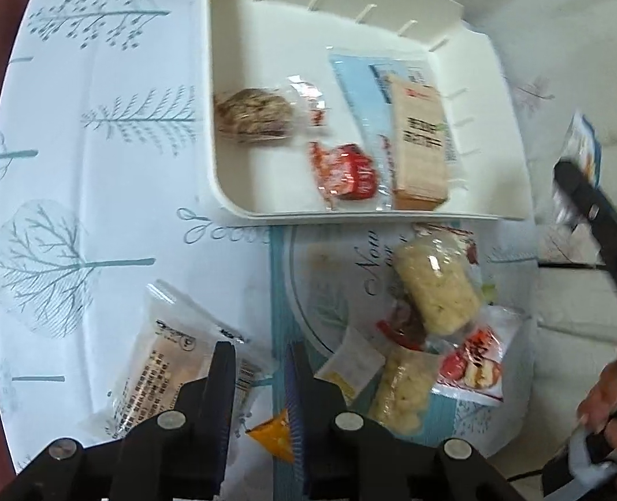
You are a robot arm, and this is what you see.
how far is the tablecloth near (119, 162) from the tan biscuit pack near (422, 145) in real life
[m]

0.259

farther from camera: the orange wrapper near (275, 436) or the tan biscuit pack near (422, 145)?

tan biscuit pack

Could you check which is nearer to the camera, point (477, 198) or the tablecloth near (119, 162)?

tablecloth near (119, 162)

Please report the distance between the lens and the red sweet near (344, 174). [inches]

10.9

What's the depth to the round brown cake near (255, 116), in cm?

24.8

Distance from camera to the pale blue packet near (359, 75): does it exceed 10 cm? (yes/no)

Yes.

